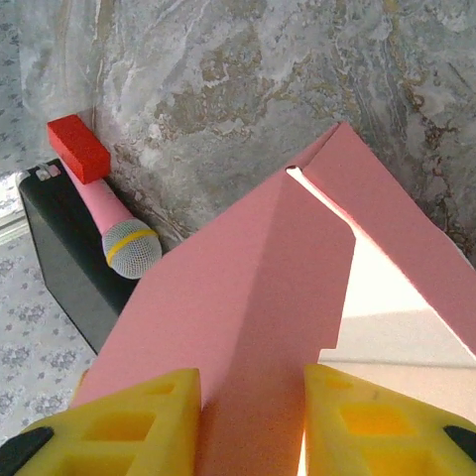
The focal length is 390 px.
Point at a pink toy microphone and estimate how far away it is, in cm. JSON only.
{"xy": [131, 245], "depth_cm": 34.4}
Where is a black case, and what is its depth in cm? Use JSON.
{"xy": [89, 292], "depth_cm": 40.1}
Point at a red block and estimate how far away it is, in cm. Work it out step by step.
Location: (74, 143)
Opposite edges: (54, 120), (103, 176)
Span in the image = sqrt((103 - 54)**2 + (176 - 120)**2) = 74 px
True span ~ 6.8 cm
Distance from the camera = focal length * true span / span in the image = 390 * 6.8 / 74 = 35.8 cm
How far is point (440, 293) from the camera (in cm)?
12.2
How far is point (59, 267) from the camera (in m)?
0.458
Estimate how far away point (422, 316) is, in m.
0.183
